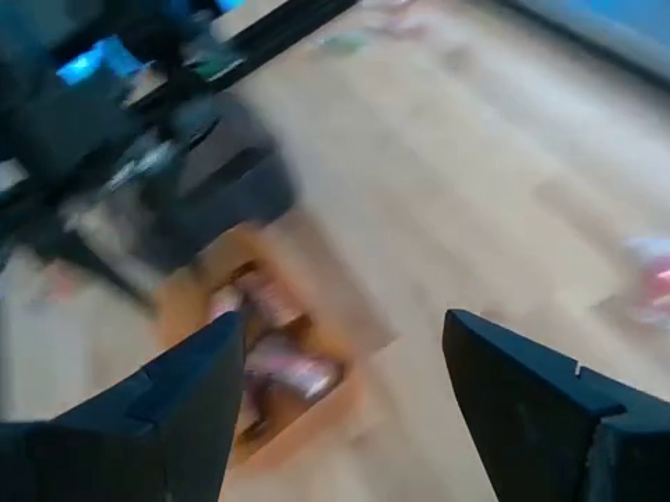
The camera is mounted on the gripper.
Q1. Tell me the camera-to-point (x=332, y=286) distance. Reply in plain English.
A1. I'd say 43.4 cm.

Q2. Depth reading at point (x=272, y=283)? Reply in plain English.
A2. It's about 42.3 cm away.

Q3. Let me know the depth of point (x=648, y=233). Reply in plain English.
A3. It's about 37.4 cm away.

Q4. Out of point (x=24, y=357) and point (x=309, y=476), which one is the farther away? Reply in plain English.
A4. Looks like point (x=24, y=357).

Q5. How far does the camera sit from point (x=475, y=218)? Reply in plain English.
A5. Around 42.6 cm.

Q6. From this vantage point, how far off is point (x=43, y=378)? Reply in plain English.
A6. Close to 47.8 cm.

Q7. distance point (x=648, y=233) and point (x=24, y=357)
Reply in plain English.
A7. Around 63.9 cm, point to point.

